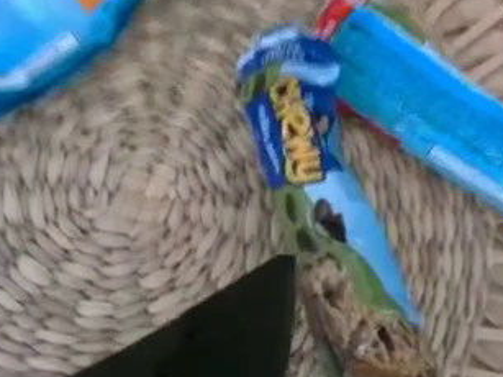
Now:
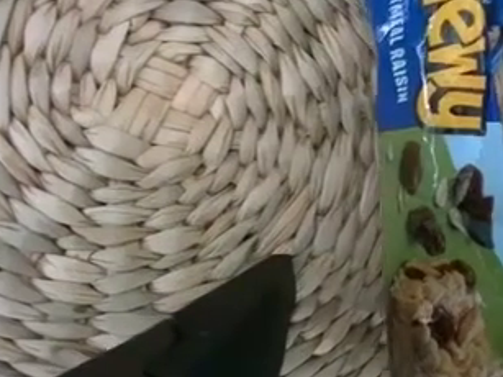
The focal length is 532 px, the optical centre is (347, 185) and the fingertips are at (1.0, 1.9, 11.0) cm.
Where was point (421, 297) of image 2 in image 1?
[314, 280]
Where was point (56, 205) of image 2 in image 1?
[82, 269]
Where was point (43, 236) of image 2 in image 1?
[75, 290]
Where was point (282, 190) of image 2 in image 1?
[220, 236]
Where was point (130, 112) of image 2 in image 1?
[119, 205]
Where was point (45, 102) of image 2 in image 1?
[65, 208]
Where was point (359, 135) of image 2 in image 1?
[263, 192]
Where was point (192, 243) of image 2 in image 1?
[169, 278]
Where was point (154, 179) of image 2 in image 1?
[140, 244]
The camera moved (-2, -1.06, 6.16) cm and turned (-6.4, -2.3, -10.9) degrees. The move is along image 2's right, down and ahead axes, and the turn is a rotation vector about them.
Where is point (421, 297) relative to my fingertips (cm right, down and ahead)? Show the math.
In image 1: (314, 280)
Lens distortion: small
With the camera's turn undone = (314, 280) rotated by (6.4, 2.3, 10.9) degrees = (324, 214)
Parallax in x = 324 - 421 = -97 px
Pixels from centre = 324 - 347 = -23 px
Depth = (focal length * move right - pixels from centre * move ahead) / parallax = (532 * (-2) - (-23) * 6.16) / (-97) = (-1064 - (-141.68)) / (-97) = -922.32 / (-97) = 9.5 cm
Right of the camera = (x - centre x) * depth / focal length = (421 - 347) * 9.5 / 532 = 1.3 cm
Down from the camera = (y - centre y) * depth / focal length = (297 - 185) * 9.5 / 532 = 2.0 cm
From the fingertips = (right, down, depth) - fingertips = (1.3, 2.0, 9.5) - (1.0, 1.9, 11.0) = (0.3, 0.1, -1.5) cm
If I closed now, would that point be between the fingertips? yes
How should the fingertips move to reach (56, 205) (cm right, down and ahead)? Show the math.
In image 1: (82, 269)
Lens distortion: small
With the camera's turn undone = (82, 269) rotated by (6.4, 2.3, 10.9) degrees = (104, 160)
Parallax in x = 104 - 56 = 48 px
Pixels from centre = 104 - 347 = -243 px
Depth = (focal length * move right - pixels from centre * move ahead) / parallax = (532 * (-2) - (-243) * 6.16) / 48 = (-1064 - (-1496.88)) / 48 = 432.88 / 48 = 9.0 cm
Right of the camera = (x - centre x) * depth / focal length = (56 - 347) * 9.0 / 532 = -4.9 cm
Down from the camera = (y - centre y) * depth / focal length = (205 - 185) * 9.0 / 532 = 0.3 cm
From the fingertips = (right, down, depth) - fingertips = (-4.9, 0.3, 9.0) - (1.0, 1.9, 11.0) = (-5.9, -1.6, -2.0) cm
If I closed now, would that point be between the fingertips? no
